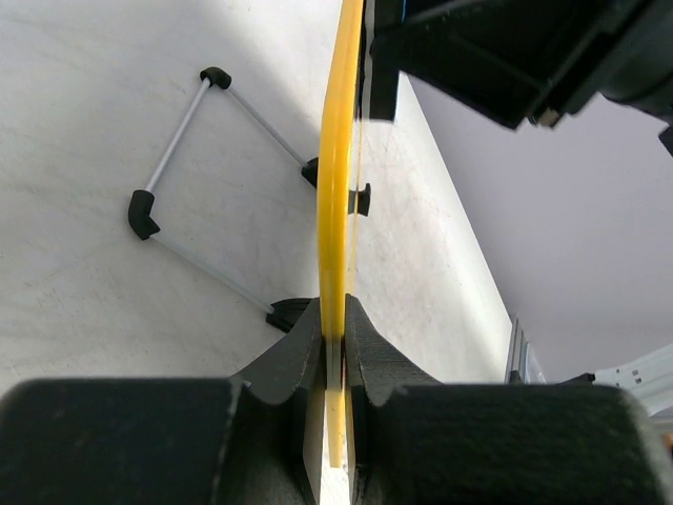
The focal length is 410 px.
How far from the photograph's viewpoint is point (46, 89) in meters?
0.198

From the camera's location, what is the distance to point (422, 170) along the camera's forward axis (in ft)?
2.191

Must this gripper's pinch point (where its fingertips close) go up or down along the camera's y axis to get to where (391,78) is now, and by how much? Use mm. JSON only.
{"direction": "up", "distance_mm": 107}

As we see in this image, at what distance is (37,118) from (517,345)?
0.842 metres

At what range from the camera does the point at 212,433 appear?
0.102ft

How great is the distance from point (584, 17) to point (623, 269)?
75.7cm

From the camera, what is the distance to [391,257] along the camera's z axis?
1.518 feet

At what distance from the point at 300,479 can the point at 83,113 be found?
0.724 feet

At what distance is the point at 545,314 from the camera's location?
2.858ft

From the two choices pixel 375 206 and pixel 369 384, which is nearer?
pixel 369 384

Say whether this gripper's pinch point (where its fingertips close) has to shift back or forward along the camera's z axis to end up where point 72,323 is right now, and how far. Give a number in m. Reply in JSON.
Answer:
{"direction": "forward", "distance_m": 0.024}

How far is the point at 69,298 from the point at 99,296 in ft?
0.041

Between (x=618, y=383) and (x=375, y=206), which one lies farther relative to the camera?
(x=618, y=383)

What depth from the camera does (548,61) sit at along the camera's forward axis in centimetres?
18.8

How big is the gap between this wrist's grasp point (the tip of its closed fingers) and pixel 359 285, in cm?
23.2

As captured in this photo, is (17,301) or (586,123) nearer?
(17,301)

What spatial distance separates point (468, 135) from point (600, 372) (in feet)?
1.626

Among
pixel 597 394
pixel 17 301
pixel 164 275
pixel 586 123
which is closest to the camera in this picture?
pixel 597 394

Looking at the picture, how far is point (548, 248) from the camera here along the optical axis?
32.55 inches

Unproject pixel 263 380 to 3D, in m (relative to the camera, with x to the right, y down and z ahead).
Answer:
(-0.014, 0.022, 0.076)

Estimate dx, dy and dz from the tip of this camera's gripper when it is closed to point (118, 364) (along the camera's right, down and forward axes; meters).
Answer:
(-0.097, 0.030, 0.034)

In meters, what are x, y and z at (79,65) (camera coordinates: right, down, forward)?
(-0.138, -0.103, 0.217)

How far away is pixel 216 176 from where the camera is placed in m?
0.274

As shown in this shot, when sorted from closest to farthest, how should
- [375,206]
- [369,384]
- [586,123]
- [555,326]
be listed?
[369,384], [375,206], [586,123], [555,326]

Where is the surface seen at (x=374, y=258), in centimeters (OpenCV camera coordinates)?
(3.7, -0.1, 42.7)

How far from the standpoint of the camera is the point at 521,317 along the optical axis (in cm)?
89.4

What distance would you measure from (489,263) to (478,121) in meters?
0.294
